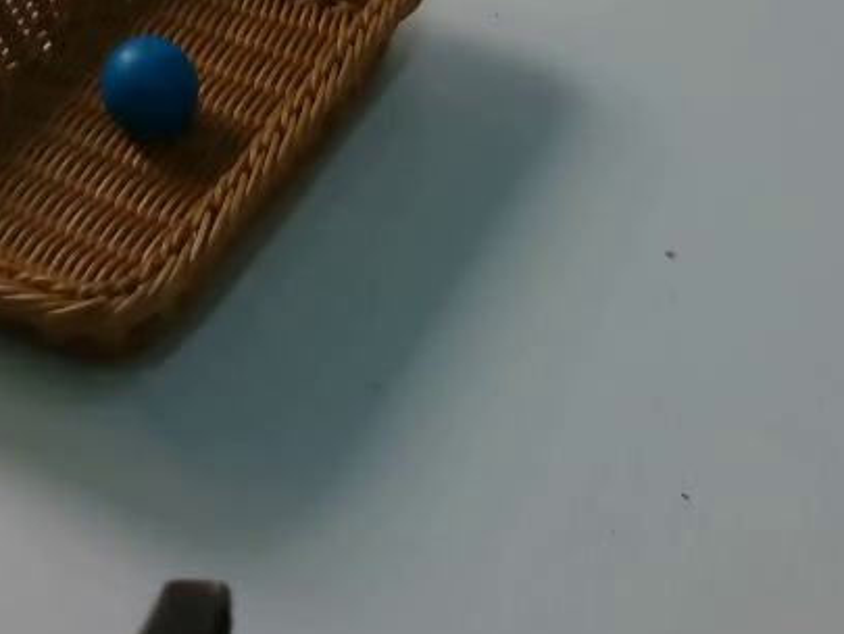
> How wide does the hand have to open to take the ball at [151, 84] in cm?
4.3 centimetres.
> Tell me the distance from the viewpoint to the ball at [151, 84]. In cm, please.
54.9 centimetres.
> Say how far the ball at [151, 84] is from the basket at [42, 182]. In cm, please.
6.5 centimetres.
> Estimate how far from the lens the basket at [42, 182] is. In cm, please.
56.1 centimetres.
